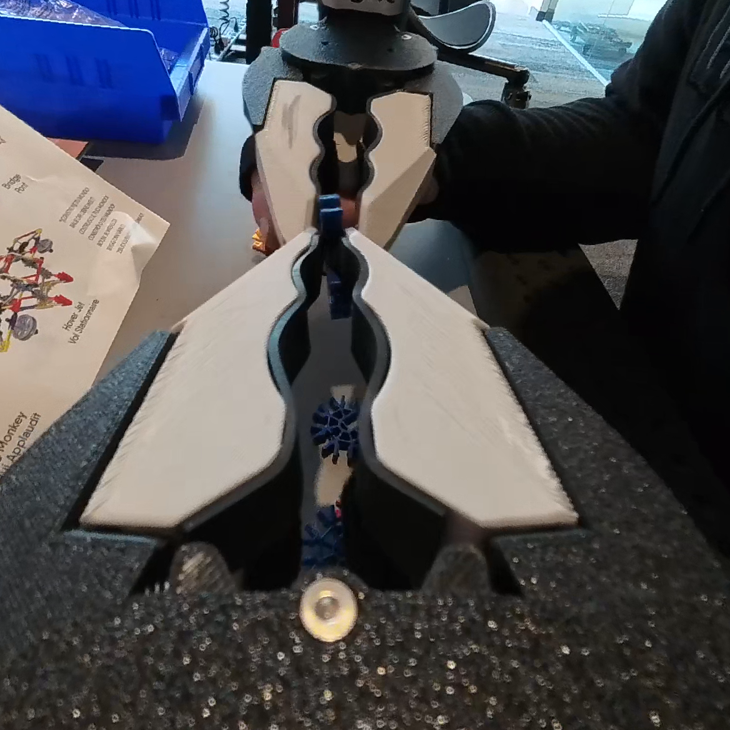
Q: What's the 3D distance the blue bin at (31, 51) to pixel (289, 256)?
A: 40.1 cm
Q: Work out whether pixel (272, 304) or the blue bin at (31, 51) is the more distant one.
A: the blue bin at (31, 51)
Q: what depth is pixel (289, 256) at
A: 11.4 cm
Q: the depth at pixel (87, 489)?
A: 6.9 cm
